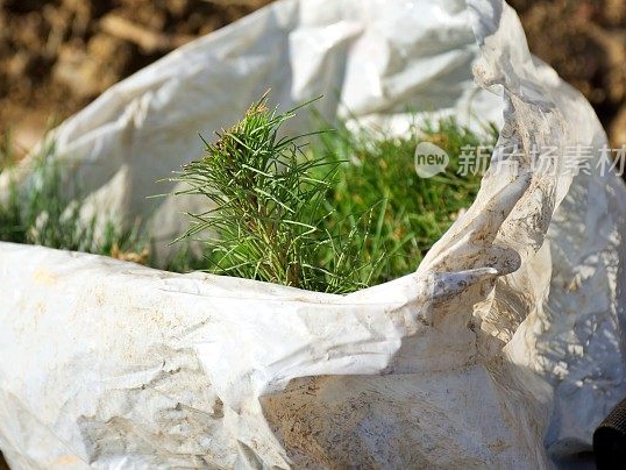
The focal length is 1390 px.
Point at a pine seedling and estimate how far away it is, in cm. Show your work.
Position in the image: (272, 207)
Endpoints: (217, 140), (340, 291)
Apparent span = √((340 − 217)² + (291 − 140)²) = 195 px
Real span ≈ 9.0 cm
Depth = focal length × real span / apparent span = 1390 × 9.0 / 195 = 64.2 cm
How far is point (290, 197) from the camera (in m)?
0.63
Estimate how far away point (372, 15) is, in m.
0.83
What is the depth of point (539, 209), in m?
0.64
